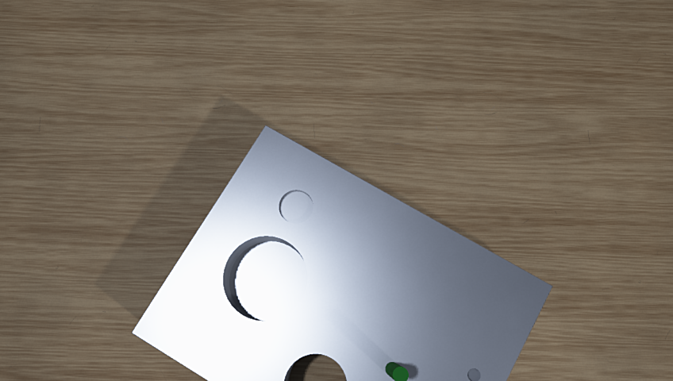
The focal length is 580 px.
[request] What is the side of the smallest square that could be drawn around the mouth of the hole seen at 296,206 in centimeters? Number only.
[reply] 1.7
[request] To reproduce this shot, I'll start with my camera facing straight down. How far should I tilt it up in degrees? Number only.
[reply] 13
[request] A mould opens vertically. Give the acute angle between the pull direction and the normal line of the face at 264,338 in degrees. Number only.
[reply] 0
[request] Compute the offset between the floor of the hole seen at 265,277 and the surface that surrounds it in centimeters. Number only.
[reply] 1.9
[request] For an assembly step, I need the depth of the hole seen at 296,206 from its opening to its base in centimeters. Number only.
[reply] 0.4
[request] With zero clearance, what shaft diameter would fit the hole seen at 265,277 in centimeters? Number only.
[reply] 4.1
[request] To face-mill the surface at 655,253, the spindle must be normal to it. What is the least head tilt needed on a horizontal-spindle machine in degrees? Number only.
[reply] 90
